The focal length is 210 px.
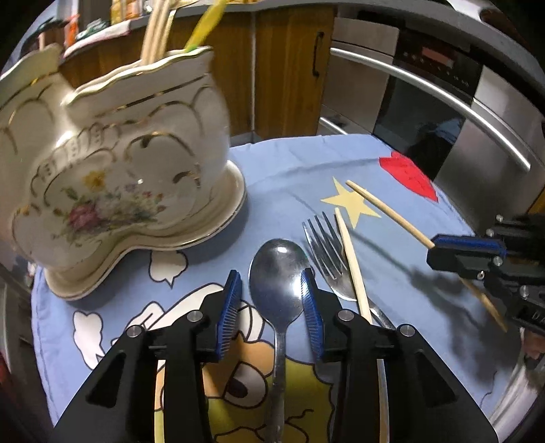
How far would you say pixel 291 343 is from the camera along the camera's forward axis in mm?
104

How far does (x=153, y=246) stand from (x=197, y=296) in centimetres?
4.1

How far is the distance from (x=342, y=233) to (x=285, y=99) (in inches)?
28.33

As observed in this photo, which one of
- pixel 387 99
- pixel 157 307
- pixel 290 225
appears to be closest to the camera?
pixel 157 307

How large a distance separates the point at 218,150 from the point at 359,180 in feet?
0.473

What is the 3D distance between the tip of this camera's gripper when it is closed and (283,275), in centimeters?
1.1

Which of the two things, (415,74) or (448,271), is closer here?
(448,271)

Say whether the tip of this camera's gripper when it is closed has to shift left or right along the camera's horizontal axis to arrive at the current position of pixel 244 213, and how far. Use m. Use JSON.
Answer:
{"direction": "left", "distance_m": 0.021}

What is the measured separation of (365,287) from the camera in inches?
4.94

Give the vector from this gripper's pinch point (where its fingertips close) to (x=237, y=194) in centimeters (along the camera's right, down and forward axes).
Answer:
(-2.4, -5.6, 1.3)

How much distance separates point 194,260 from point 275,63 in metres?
0.809

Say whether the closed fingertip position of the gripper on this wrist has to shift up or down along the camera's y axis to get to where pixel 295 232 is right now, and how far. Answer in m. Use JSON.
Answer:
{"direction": "up", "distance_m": 0.030}

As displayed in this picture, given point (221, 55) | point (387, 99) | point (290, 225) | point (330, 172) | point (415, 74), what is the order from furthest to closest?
point (221, 55) → point (387, 99) → point (415, 74) → point (330, 172) → point (290, 225)

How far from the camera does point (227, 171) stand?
5.83 inches

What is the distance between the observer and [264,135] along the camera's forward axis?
3.187ft

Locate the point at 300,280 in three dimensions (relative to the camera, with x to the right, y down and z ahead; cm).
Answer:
(1.6, 3.3, 12.1)

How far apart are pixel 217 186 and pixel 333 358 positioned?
0.354 ft

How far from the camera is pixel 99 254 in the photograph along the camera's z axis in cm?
9.7

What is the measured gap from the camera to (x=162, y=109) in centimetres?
6.5

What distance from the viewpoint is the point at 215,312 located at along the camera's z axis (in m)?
0.082

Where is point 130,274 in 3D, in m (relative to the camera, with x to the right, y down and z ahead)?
(-0.099, 0.034, 0.119)

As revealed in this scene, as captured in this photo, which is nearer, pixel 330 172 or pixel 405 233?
pixel 405 233

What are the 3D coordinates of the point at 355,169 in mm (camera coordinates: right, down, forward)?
(85, -57, 200)

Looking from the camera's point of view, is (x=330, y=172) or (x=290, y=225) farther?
(x=330, y=172)

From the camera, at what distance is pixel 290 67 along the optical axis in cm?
57.1

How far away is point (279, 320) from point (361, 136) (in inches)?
10.17

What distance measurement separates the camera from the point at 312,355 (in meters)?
0.100
